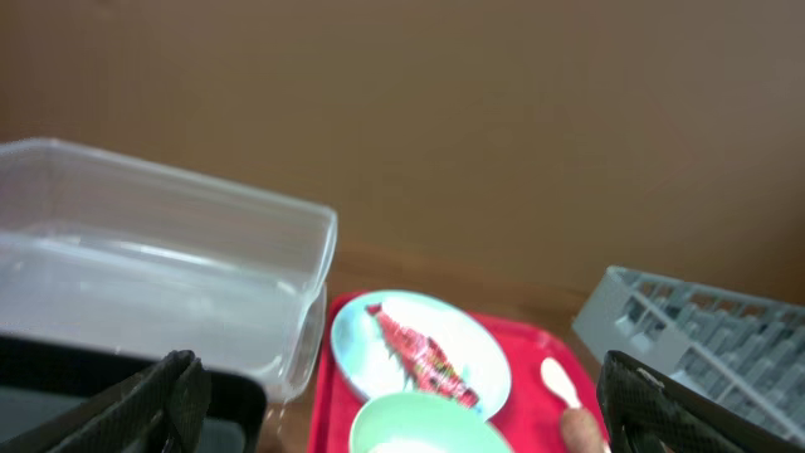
Please report the left/right offset of the red tray at [526, 419] from the gripper. [cm]
right by 11.9 centimeters
Checking alignment with the white spoon at [557, 381]: does the arm go left or right?
right
What's the approach-axis offset to the white spoon at [557, 381] from the fingertips, in cm?
25.7 centimeters
Q: Based on the wrist camera image, which vertical direction must the end effector shift to point directly at the white spoon at [557, 381]?
down
in my own camera frame should I move up or down so I'm pointing straight at the red tray at [526, 419]
down
How far forward is the red tray at [526, 419], measured from the fingertips along where the gripper points, in cm?
20.1 centimeters
